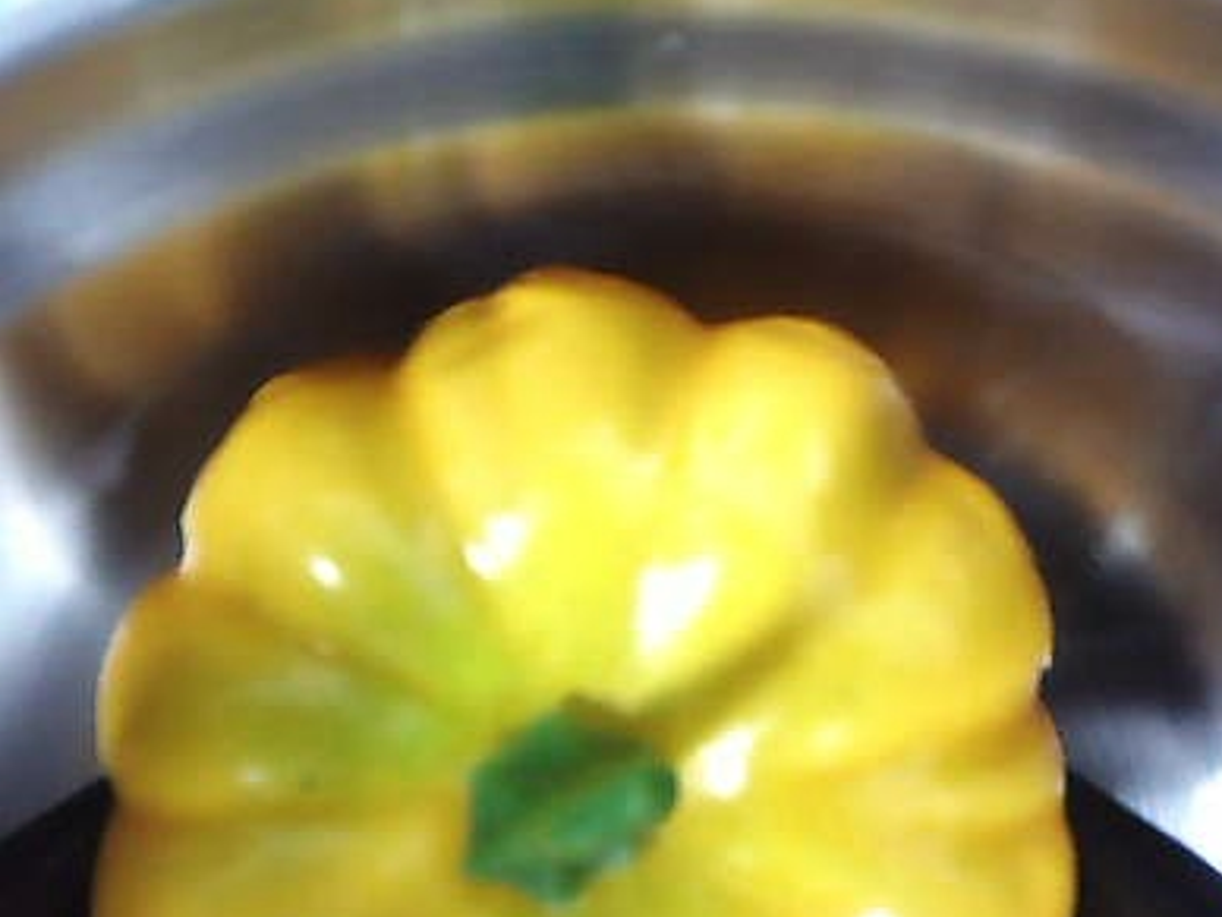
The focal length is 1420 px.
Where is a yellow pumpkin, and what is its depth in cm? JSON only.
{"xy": [587, 764], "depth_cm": 9.7}
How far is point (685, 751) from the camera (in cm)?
9.8
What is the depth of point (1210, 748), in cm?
14.0
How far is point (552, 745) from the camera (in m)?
0.10
